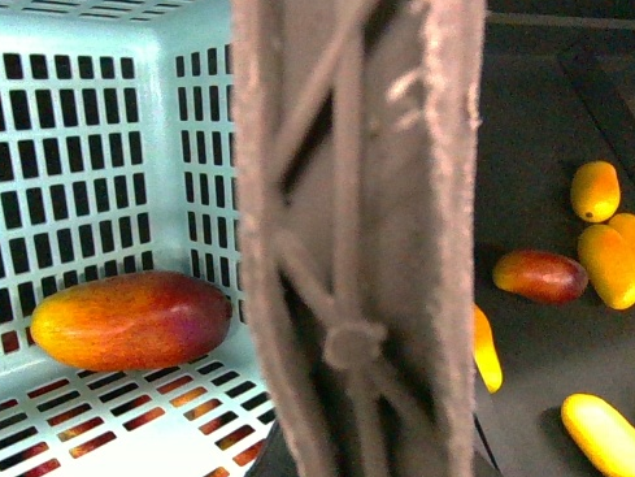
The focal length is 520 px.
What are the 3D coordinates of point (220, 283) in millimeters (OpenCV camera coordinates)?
(-60, 28, 319)

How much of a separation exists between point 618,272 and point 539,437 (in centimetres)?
25.1

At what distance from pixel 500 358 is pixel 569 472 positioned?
0.137 metres

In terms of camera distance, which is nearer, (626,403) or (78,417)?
(78,417)

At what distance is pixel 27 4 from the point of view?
0.239 metres

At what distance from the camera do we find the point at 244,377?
300mm

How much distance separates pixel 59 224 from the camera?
291mm

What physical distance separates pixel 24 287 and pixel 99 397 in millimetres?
76

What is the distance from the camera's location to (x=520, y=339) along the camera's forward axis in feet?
2.064

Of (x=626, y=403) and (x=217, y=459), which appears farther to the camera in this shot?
(x=626, y=403)

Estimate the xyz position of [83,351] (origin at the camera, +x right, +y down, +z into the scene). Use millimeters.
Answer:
(-130, 63, 280)

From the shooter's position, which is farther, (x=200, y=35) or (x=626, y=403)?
(x=626, y=403)

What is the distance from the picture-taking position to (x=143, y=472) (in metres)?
0.239

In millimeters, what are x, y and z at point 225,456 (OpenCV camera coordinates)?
(-45, 106, 249)

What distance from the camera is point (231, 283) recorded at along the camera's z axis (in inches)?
12.39

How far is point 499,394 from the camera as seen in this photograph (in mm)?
582

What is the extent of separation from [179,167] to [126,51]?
0.074 meters

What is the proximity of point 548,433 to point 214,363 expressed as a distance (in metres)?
0.442

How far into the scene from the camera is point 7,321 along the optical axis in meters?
0.287

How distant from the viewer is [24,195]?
0.907ft

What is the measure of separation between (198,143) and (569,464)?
1.758 feet
